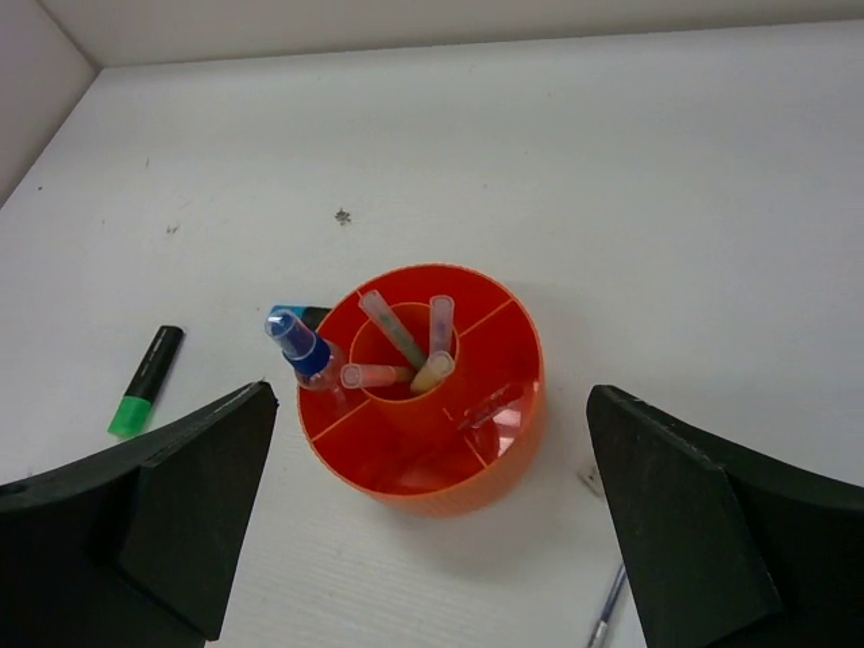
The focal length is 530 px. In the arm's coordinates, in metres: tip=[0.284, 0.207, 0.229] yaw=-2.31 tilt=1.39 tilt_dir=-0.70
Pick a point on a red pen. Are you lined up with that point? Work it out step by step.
Red pen: pixel (490, 402)
Going straight down, the gripper lands at: (512, 530)
Error right in the picture ≈ -0.004 m
Error up in the picture ≈ 0.072 m
Picture right, in the arm's axes = (cos(yaw), sin(yaw)) = (cos(-2.31), sin(-2.31)) = (-0.674, -0.739)
Picture up, in the arm's axes = (-sin(yaw), cos(yaw)) = (0.739, -0.674)
Move = error right × picture right + error up × picture up = -0.004 × (-0.674, -0.739) + 0.072 × (0.739, -0.674) = (0.056, -0.046) m
Goal = tip + move = (0.284, 0.207) + (0.056, -0.046) = (0.340, 0.161) m
Length of the move = √(0.056² + (-0.046)²) = 0.072 m
Lined up (within 0.02 m)? 0.072 ≥ 0.02, so no
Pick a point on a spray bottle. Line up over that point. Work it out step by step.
Spray bottle: pixel (300, 348)
Going straight down, the gripper lands at: (512, 530)
Error right in the picture ≈ -0.089 m
Error up in the picture ≈ 0.069 m
Picture right, in the arm's axes = (cos(yaw), sin(yaw)) = (cos(-2.31), sin(-2.31)) = (-0.674, -0.739)
Picture up, in the arm's axes = (-sin(yaw), cos(yaw)) = (0.739, -0.674)
Move = error right × picture right + error up × picture up = -0.089 × (-0.674, -0.739) + 0.069 × (0.739, -0.674) = (0.111, 0.019) m
Goal = tip + move = (0.284, 0.207) + (0.111, 0.019) = (0.395, 0.226) m
Length of the move = √(0.111² + 0.019²) = 0.113 m
Lined up already (within 0.02 m)? 0.113 ≥ 0.02, so no
